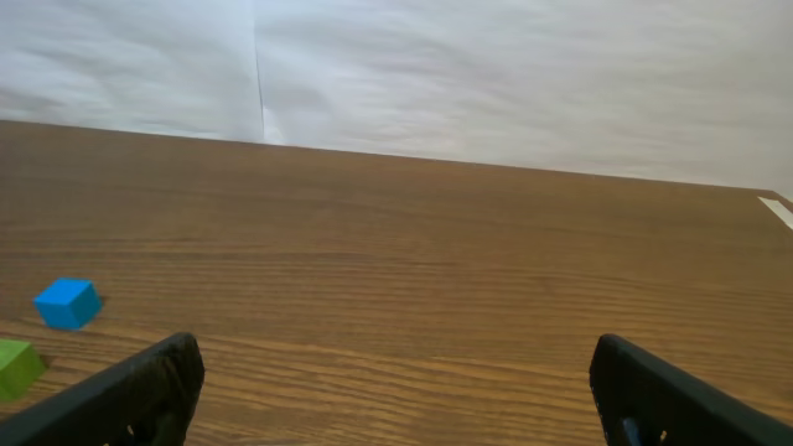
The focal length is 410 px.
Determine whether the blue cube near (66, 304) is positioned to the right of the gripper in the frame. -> no
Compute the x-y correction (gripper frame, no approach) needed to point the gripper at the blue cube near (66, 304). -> 9.6 inches to the left / 4.6 inches down
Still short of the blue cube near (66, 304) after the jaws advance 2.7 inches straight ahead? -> yes
